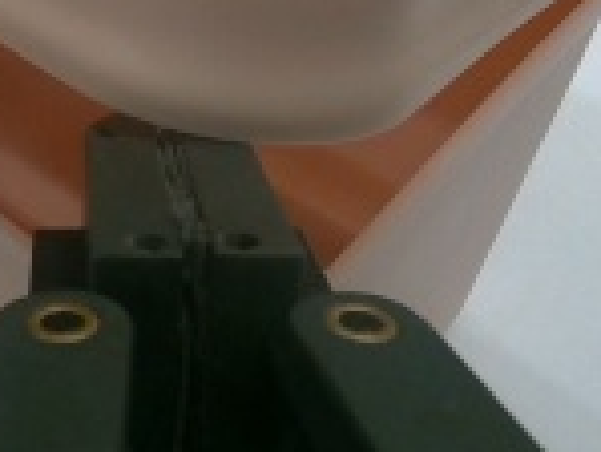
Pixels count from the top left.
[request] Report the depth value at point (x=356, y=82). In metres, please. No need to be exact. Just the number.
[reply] 0.08
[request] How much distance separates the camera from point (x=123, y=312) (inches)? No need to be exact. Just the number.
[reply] 3
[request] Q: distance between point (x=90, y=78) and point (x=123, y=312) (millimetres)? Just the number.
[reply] 23
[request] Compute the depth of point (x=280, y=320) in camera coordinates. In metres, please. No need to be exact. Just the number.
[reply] 0.08
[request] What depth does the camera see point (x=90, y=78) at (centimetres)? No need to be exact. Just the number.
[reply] 8
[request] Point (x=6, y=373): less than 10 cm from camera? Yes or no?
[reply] yes
